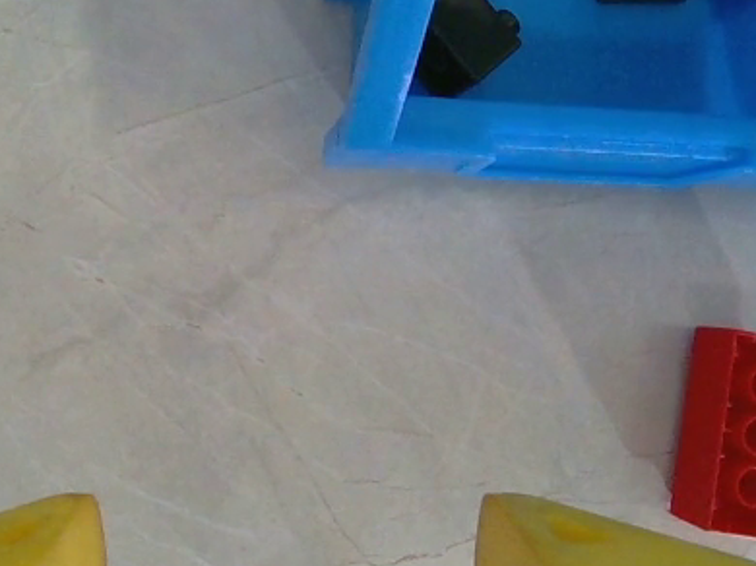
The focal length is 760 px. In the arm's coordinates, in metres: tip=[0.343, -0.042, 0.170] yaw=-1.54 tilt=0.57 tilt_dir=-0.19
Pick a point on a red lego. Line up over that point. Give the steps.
Red lego: at (749, 406)
Going straight down, the gripper lands at: (223, 410)
Error right in the picture ≈ 0.166 m
Error up in the picture ≈ -0.001 m
Picture right, in the arm's axes = (cos(yaw), sin(yaw)) = (cos(-1.54), sin(-1.54)) = (0.031, -1.000)
Picture up, in the arm's axes = (-sin(yaw), cos(yaw)) = (1.000, 0.031)
Move = error right × picture right + error up × picture up = 0.166 × (0.031, -1.000) + (-0.001) × (1.000, 0.031) = (0.004, -0.166) m
Goal = tip + move = (0.343, -0.042) + (0.004, -0.166) = (0.347, -0.208) m
Distance to move = √(0.004² + (-0.166)²) = 0.166 m
Lined up before moving (within 0.02 m)? 0.166 ≥ 0.02, so no
